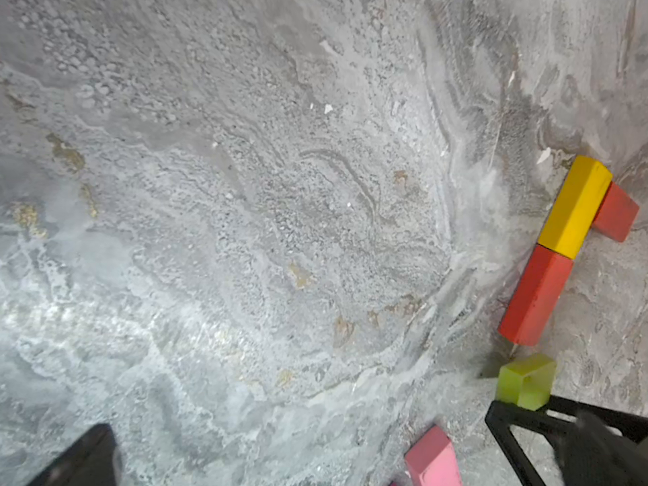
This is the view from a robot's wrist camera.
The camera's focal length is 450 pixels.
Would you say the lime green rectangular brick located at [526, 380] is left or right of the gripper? Right, I think.
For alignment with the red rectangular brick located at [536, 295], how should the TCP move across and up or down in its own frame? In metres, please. It's 0.122m right and 0.101m down.
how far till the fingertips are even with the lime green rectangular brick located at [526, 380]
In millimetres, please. 142mm along the approach axis.
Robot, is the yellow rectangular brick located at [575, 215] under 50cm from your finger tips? yes
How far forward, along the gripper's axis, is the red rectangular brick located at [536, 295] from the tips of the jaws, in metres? That'd be 0.162m.
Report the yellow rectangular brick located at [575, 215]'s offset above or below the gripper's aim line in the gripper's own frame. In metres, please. Move 0.058m down.
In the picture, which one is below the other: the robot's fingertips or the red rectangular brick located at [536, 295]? The robot's fingertips appear below the red rectangular brick located at [536, 295] in the picture.
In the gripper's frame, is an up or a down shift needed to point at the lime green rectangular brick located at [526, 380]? Move the gripper down.
